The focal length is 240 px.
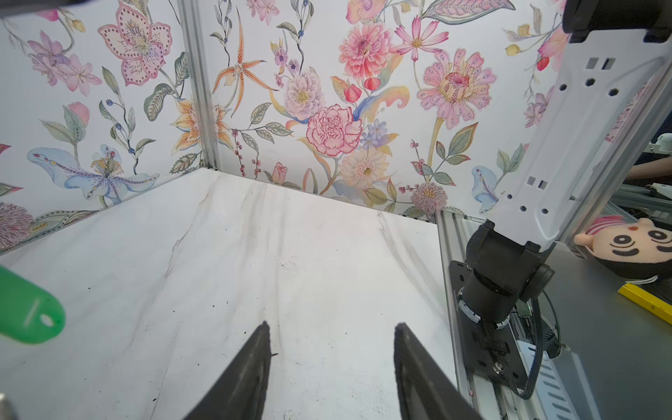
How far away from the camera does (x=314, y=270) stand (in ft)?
1.36

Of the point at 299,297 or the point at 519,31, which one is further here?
the point at 519,31

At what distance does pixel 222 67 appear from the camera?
67.0 cm

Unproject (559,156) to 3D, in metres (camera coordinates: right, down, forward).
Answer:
(0.226, -0.044, 0.234)

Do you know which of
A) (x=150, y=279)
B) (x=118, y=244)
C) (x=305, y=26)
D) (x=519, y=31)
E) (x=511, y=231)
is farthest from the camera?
(x=305, y=26)

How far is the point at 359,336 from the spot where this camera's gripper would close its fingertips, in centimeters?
25.8

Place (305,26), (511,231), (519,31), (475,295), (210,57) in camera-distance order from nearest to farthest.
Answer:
(511,231) < (475,295) < (519,31) < (305,26) < (210,57)

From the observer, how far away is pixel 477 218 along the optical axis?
0.62m

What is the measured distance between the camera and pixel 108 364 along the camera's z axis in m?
0.27

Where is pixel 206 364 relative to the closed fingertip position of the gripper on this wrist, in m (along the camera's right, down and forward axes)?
(-0.147, 0.125, 0.182)

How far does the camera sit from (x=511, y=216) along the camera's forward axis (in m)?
0.28

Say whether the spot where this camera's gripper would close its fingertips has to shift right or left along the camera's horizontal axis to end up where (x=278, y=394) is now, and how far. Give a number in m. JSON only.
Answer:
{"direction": "left", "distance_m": 0.058}

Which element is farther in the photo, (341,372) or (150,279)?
(150,279)

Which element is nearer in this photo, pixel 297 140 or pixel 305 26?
pixel 305 26

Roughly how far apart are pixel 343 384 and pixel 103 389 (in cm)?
25.4

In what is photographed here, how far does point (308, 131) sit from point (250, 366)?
0.64 metres

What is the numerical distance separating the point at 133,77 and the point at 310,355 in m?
0.67

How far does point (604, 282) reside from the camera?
0.45 meters

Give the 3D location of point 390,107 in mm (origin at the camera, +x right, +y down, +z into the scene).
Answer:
(144, -221, 580)

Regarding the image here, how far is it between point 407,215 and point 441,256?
21.0 centimetres

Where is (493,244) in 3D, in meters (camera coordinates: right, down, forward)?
(0.203, 0.048, 0.297)

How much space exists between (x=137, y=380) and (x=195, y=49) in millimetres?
723

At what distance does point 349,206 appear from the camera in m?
0.62

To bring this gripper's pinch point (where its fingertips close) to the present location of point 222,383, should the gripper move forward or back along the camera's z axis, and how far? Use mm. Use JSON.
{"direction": "back", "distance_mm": 29}

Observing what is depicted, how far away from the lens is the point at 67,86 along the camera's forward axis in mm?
446

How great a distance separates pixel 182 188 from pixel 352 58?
0.53m

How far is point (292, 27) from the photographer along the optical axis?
57.6 cm
